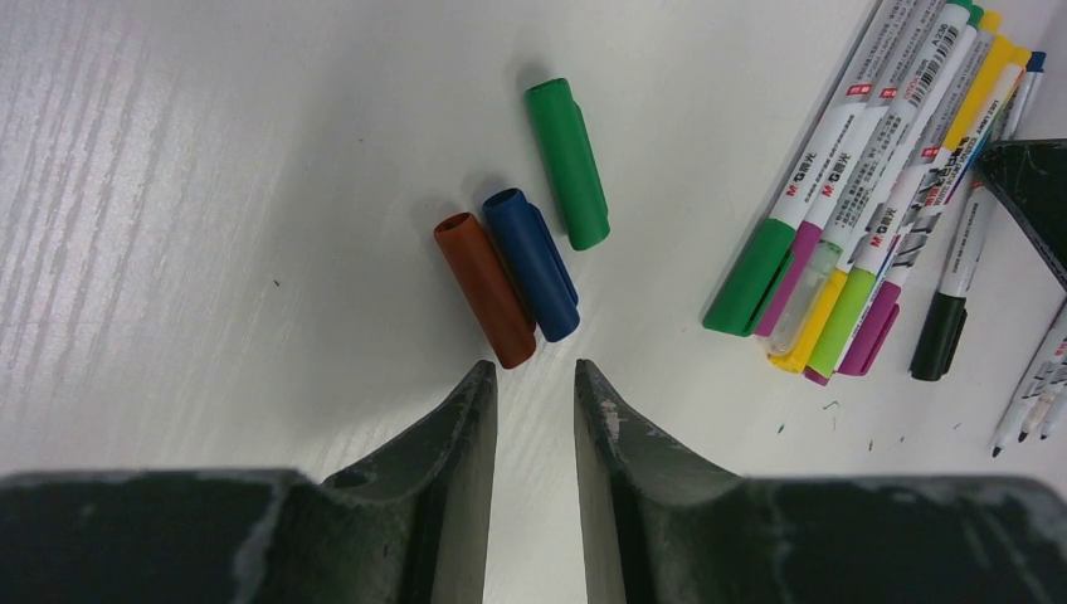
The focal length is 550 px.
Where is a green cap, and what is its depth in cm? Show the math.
Pixel: (746, 295)
Edge pixels: (725, 331), (786, 224)
Apparent size = √((786 − 725)² + (331 − 224)²) = 123 px
True size ≈ 4.0 cm
Distance = focal length × true size / apparent size = 550 × 4.0 / 123 = 17.9 cm
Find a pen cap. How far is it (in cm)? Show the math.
Pixel: (558, 120)
Edge pixels: (545, 82), (594, 244)
Apparent size = √((594 − 545)² + (244 − 82)²) = 169 px
True size ≈ 4.2 cm
Distance = focal length × true size / apparent size = 550 × 4.2 / 169 = 13.7 cm
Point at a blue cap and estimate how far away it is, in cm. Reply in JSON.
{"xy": [1034, 66], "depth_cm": 21.1}
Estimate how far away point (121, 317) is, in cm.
11.1
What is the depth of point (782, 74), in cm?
16.7
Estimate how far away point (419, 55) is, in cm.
12.1
